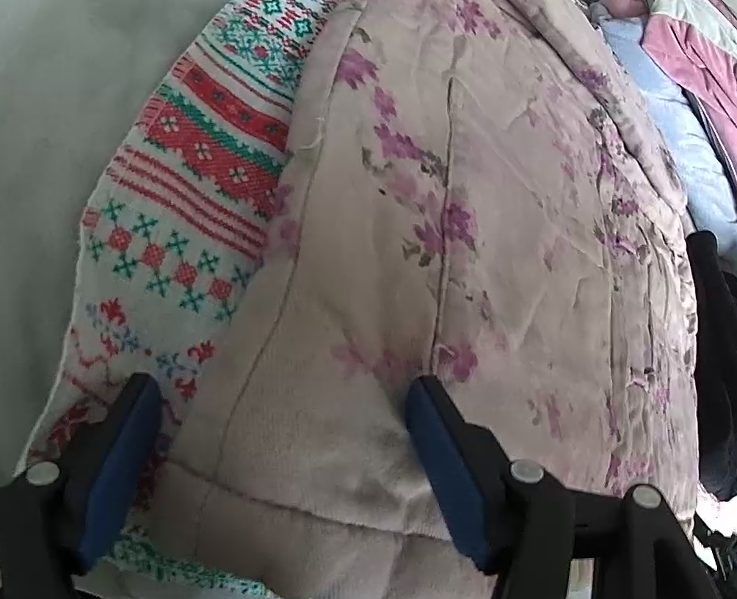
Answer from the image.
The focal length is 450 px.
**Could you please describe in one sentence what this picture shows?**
A gripper with black and blue fingers is positioned over a padded, pinkish-beige floral textile lying on a white cloth with red and green patterns, with more fabric items off to the right.

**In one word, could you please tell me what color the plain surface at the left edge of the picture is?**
Grey

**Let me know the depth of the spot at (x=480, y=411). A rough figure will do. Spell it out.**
Fifteen centimetres

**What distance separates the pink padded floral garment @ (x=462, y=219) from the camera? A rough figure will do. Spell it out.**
Seventeen centimetres

